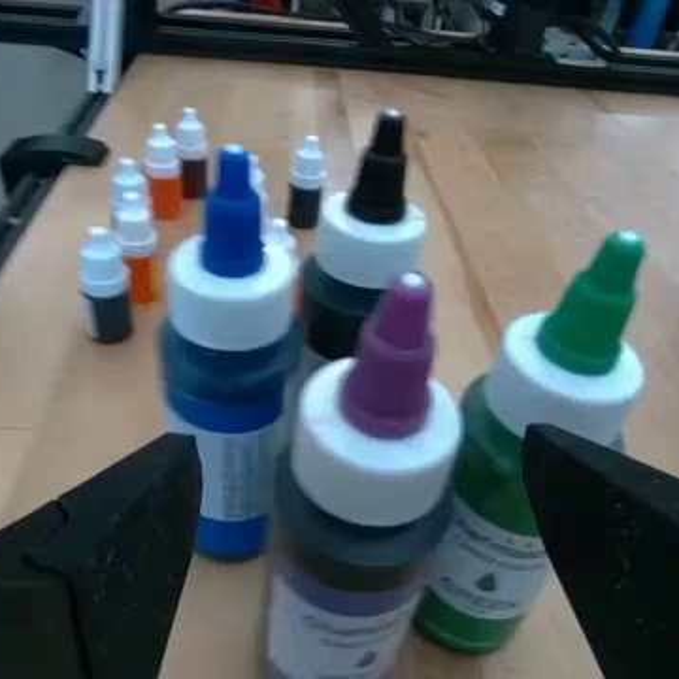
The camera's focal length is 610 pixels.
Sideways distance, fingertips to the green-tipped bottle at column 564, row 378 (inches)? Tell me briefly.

Best guess: 1.5in to the right.

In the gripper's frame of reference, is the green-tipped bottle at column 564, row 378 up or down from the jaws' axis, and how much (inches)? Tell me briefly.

Around 0.3in up, I think.

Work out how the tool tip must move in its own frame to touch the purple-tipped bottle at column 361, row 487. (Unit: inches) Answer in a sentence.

The purple-tipped bottle at column 361, row 487 is 0.1in to the left, 0.1in down and 0.4in back.

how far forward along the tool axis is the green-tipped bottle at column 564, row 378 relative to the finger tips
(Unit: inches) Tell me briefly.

Something like 0.4in.

